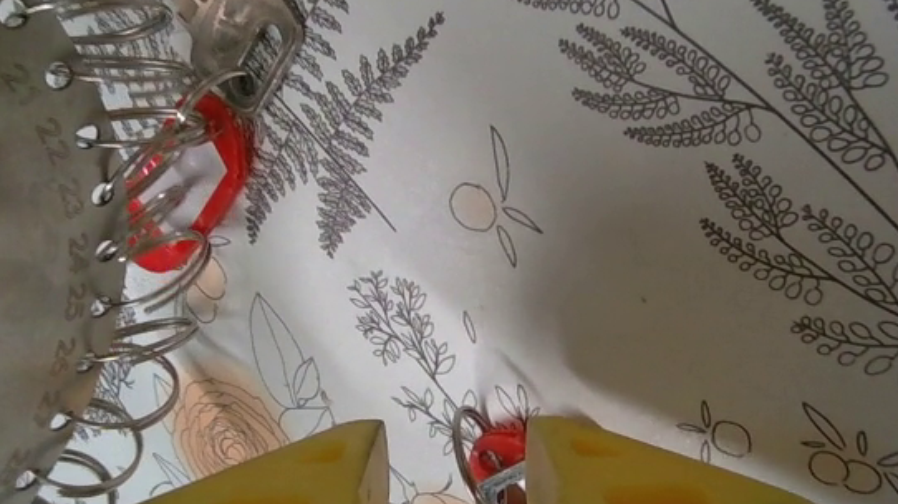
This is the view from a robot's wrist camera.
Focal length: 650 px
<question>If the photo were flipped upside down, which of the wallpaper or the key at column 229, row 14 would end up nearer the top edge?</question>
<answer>the wallpaper</answer>
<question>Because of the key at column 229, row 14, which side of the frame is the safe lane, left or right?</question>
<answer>right</answer>
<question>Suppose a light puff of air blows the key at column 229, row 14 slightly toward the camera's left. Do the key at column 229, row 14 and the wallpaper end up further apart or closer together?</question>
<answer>further apart</answer>
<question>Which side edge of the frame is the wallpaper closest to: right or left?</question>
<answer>right</answer>
